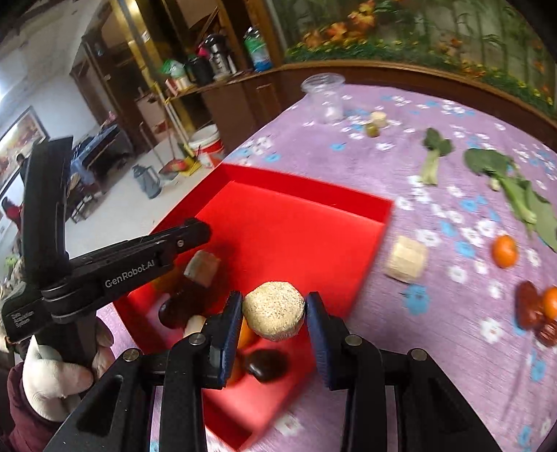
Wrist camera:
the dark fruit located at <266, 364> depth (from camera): 13 centimetres
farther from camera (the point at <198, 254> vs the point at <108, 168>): the point at <108, 168>
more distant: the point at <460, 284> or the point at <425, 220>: the point at <425, 220>
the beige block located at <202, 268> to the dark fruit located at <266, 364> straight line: 11 centimetres
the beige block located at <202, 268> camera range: 20 centimetres
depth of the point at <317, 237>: 22 centimetres
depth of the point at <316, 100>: 35 centimetres
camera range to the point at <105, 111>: 291 centimetres
